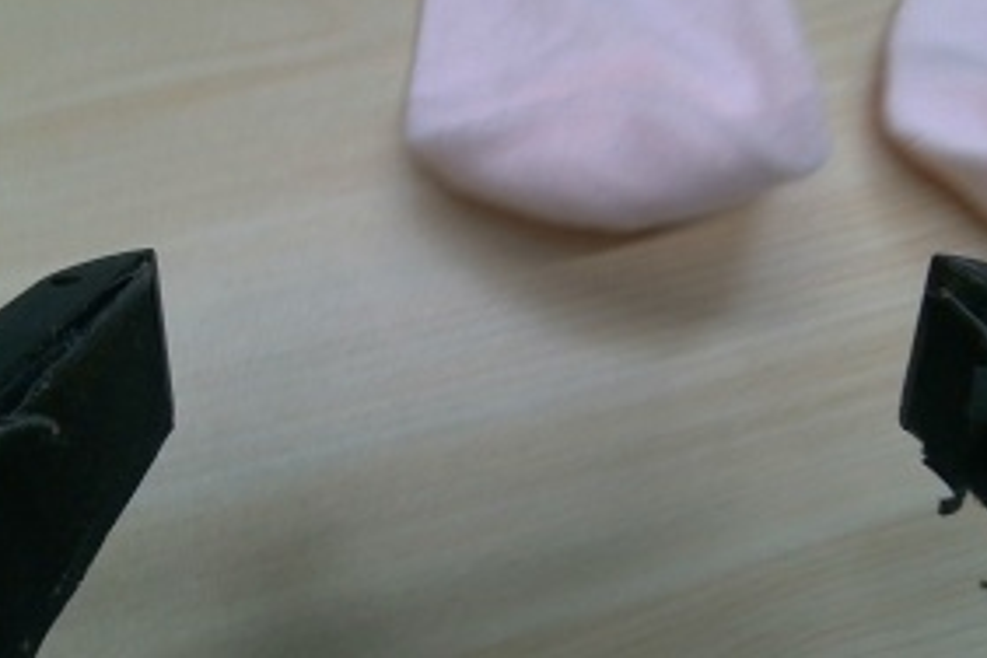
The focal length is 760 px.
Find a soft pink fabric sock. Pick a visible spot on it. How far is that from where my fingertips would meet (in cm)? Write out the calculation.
Where the fingertips would meet: at (530, 288), depth ≈ 11.4 cm
Soft pink fabric sock: at (617, 110), depth ≈ 12.9 cm
Ahead = object depth - fingertip depth = 12.9 - 11.4 = 1.5 cm
Right of the fingertips ≈ 1.6 cm
Down from the fingertips ≈ -2.9 cm
Total distance = sqrt(ahead^2 + right^2 + down^2) = sqrt(1.5^2 + 1.6^2 + (-2.9)^2) = 3.6 cm
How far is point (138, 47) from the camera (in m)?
0.17
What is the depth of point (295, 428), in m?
0.12
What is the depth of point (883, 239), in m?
0.14
